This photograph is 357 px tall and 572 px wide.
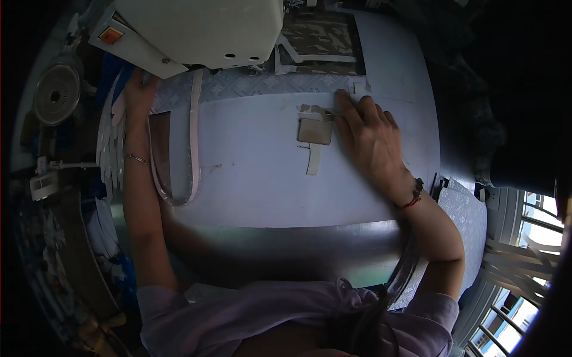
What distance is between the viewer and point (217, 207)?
0.292m

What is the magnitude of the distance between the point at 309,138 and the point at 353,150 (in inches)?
2.71

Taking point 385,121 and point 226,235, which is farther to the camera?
point 226,235

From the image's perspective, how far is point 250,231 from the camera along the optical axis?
292mm

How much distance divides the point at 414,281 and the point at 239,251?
0.361m

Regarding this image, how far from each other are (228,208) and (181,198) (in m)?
0.089

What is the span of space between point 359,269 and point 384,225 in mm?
96

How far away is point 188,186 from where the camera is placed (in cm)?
27.1

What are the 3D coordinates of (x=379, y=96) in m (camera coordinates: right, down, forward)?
(0.152, -0.140, 0.264)

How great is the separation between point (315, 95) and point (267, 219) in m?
0.212

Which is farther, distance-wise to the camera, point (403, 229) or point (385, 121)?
point (403, 229)

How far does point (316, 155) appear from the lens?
27.6 centimetres

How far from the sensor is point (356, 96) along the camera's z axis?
0.869 ft

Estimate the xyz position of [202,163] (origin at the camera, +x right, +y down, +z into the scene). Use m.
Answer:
(-0.149, -0.024, 0.284)

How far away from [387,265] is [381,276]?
0.027m

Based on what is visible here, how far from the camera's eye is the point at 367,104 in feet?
0.758

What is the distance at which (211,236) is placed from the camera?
0.295m

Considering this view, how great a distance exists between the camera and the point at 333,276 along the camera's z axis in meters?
0.296

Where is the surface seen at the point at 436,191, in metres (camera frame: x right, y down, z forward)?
(0.285, 0.026, 0.273)

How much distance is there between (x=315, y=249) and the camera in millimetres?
293
